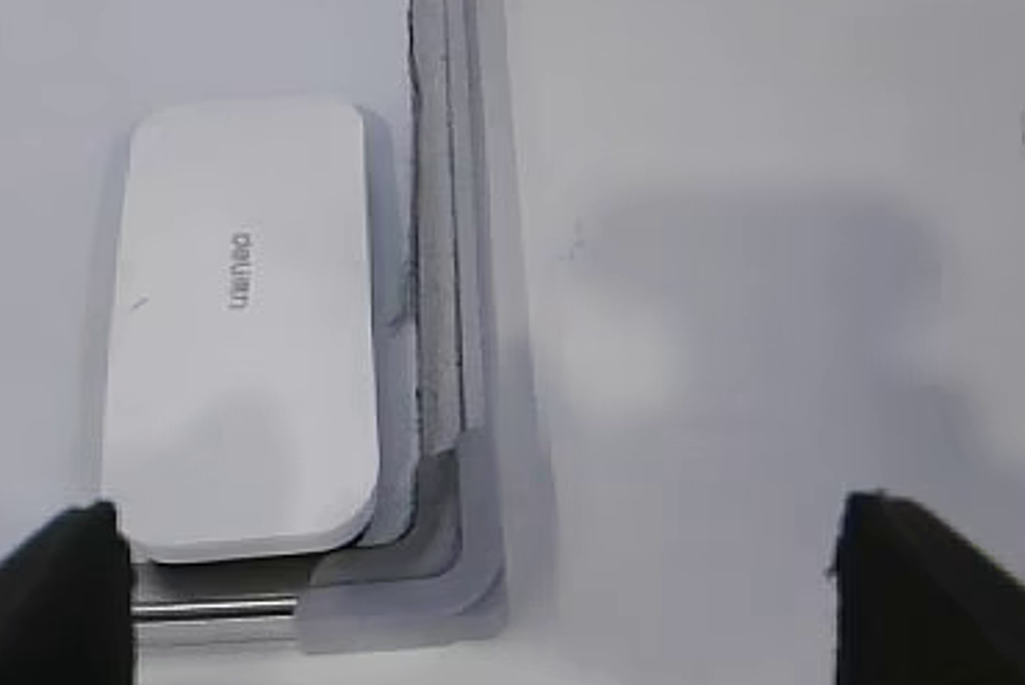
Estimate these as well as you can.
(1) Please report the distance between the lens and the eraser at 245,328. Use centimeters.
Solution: 32.7 cm or so.
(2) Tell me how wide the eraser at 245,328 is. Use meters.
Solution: Maybe 0.061 m.
